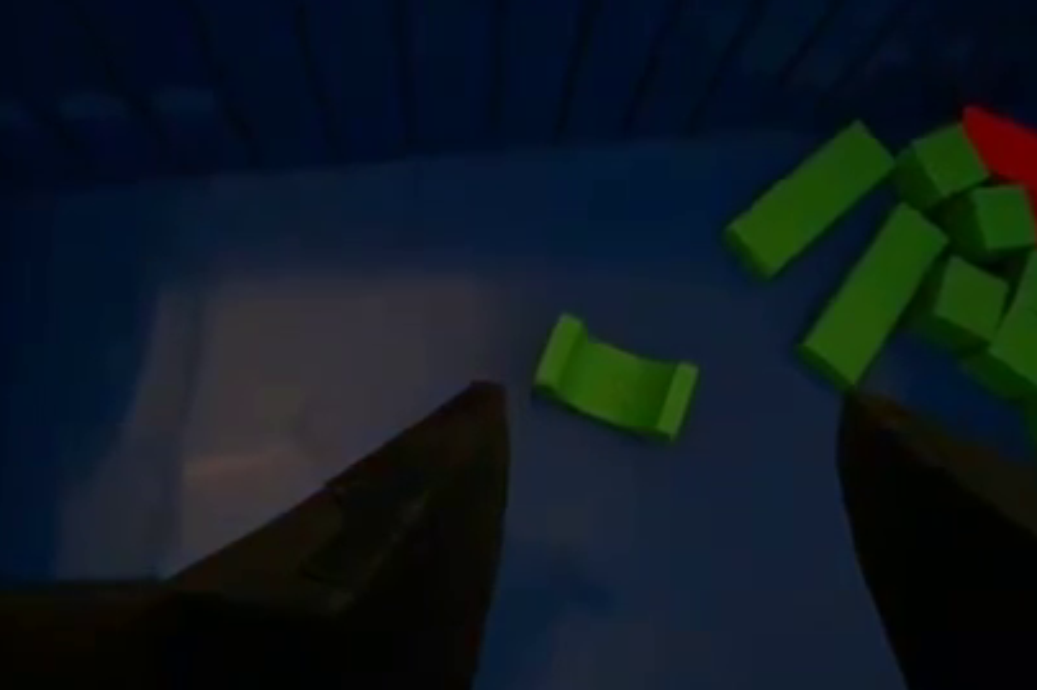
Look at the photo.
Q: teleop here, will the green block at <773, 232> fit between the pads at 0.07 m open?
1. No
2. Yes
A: 2
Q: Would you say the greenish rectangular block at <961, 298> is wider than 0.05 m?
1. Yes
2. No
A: 2
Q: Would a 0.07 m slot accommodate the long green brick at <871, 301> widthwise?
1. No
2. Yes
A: 2
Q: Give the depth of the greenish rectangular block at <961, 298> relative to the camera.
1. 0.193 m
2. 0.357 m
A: 2
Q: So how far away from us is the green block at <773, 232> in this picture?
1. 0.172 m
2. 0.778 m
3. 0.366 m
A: 3
